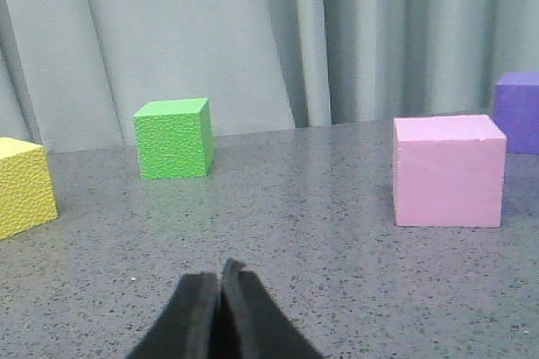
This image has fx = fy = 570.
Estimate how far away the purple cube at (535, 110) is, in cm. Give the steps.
Physical size ≈ 7.1 cm
Edge pixels: (533, 153), (537, 72)
Size in pixels = sqrt((537 - 533)^2 + (153 - 72)^2) = 81 px
Depth = focal length * physical size / size in pixels = 570 * 7.1 / 81 = 50.0 cm
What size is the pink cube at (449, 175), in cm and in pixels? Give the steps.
Physical size ≈ 7.6 cm
Edge pixels: (449, 117), (449, 225)
Size in pixels = 225 - 117 = 108 px
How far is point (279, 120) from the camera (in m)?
0.647
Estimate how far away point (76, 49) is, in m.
0.607
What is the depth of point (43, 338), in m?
0.295
